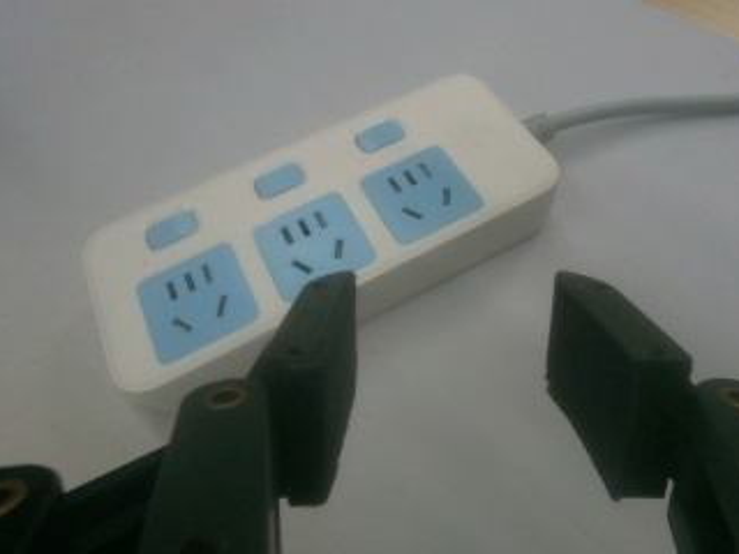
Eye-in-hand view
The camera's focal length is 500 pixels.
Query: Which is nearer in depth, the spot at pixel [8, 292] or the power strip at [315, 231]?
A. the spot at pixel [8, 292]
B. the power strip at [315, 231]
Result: B
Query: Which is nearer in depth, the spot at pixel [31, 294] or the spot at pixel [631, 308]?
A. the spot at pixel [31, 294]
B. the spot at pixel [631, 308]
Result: B
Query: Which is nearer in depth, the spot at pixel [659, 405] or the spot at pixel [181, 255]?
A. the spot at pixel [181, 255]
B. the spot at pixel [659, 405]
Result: B
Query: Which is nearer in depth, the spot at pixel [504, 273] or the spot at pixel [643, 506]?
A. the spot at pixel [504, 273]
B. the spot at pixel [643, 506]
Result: B
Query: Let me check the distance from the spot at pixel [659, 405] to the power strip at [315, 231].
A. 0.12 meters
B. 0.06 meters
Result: A
